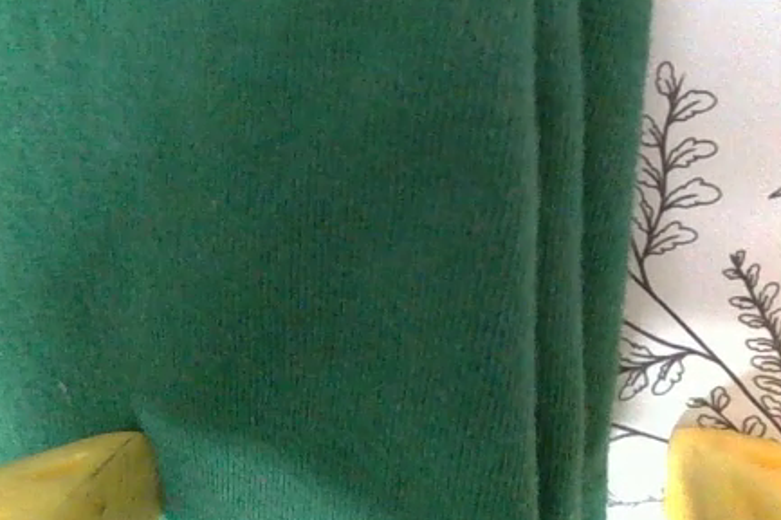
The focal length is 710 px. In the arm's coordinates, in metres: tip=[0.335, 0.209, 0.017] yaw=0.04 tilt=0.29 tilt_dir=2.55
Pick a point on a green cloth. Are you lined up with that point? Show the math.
Green cloth: pixel (229, 83)
Going straight down, the gripper lands at: (411, 461)
Error right in the image ≈ -0.017 m
Error up in the image ≈ 0.051 m
Image right, in the arm's axes = (cos(yaw), sin(yaw)) = (cos(0.04), sin(0.04)) = (0.999, 0.040)
Image up, in the arm's axes = (-sin(yaw), cos(yaw)) = (-0.040, 0.999)
Move = error right × image right + error up × image up = -0.017 × (0.999, 0.040) + 0.051 × (-0.040, 0.999) = (-0.019, 0.050) m
Target = tip + move = (0.335, 0.209) + (-0.019, 0.050) = (0.316, 0.259) m
Distance to move = √((-0.019)² + 0.050²) = 0.053 m
Lined up (within 0.02 m)? 0.053 ≥ 0.02, so no
